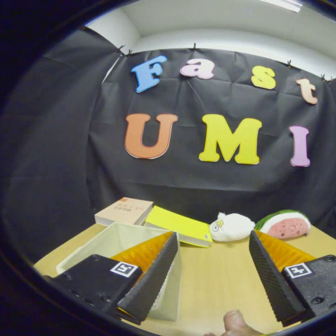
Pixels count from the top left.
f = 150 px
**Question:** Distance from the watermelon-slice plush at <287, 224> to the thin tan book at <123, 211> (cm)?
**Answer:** That's roughly 66.0 cm.

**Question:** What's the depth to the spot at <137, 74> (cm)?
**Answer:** Roughly 85.4 cm from the viewpoint.

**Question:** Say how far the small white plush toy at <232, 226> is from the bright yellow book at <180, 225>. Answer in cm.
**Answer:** That's roughly 19.8 cm.

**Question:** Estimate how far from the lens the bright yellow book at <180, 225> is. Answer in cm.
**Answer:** About 53.9 cm from the camera.

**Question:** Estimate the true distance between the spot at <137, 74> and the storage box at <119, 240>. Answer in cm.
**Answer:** Close to 109.1 cm.

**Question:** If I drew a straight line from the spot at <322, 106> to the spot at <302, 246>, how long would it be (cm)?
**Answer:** Just about 109.9 cm.

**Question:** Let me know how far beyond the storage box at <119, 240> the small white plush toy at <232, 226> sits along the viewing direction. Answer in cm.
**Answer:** The small white plush toy at <232, 226> is farther by 10.7 cm.

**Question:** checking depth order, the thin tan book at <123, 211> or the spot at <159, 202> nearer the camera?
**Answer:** Should be the thin tan book at <123, 211>.

